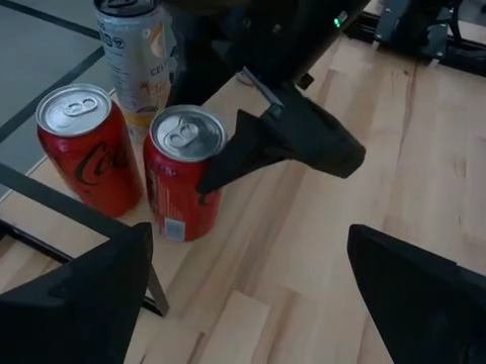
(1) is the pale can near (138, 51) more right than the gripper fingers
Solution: no
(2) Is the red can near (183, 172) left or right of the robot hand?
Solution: left
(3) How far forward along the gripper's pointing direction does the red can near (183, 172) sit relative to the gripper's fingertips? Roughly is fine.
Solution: 12 cm
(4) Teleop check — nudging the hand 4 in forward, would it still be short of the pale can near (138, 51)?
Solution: yes
